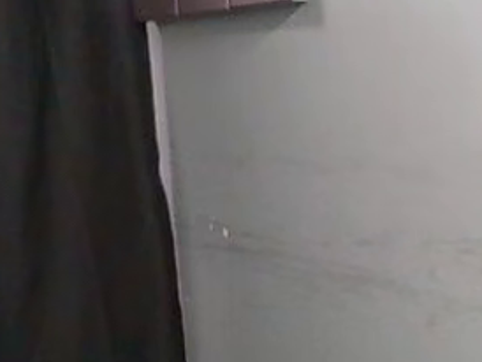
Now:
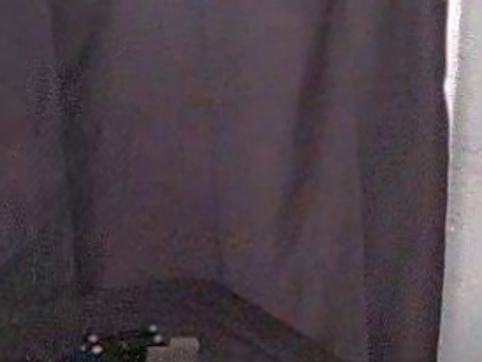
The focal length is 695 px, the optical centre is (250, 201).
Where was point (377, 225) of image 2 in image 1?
[116, 307]
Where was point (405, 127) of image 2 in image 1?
[128, 215]
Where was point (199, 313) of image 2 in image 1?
out of view
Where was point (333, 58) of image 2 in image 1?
[51, 159]
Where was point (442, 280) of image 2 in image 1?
[183, 348]
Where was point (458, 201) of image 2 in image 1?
[187, 274]
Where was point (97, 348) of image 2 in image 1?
out of view
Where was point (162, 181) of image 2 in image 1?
out of view
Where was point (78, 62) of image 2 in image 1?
out of view
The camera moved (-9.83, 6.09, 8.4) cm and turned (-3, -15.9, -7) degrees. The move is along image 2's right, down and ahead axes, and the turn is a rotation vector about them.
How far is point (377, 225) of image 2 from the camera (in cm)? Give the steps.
Same point in image 1: (116, 307)
Lens distortion: small
Corrected for the turn = (116, 307) rotated by (3, 15.9, 7) degrees = (301, 263)
Disparity in x = 301 - 377 = -76 px
Pixels from centre = 301 - 250 = 51 px
Depth = (focal length * move right - pixels from centre * move ahead) / disparity = (695 * (-9.83) - 51 * 8.4) / (-76) = (-6831.85 - 428.4) / (-76) = -7260.25 / (-76) = 95.5 cm
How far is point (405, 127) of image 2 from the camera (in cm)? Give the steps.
Same point in image 1: (128, 215)
Lens distortion: small
Corrected for the turn = (128, 215) rotated by (3, 15.9, 7) degrees = (323, 175)
Disparity in x = 323 - 405 = -82 px
Pixels from centre = 323 - 250 = 73 px
Depth = (focal length * move right - pixels from centre * move ahead) / disparity = (695 * (-9.83) - 73 * 8.4) / (-82) = (-6831.85 - 613.2) / (-82) = -7445.05 / (-82) = 90.8 cm
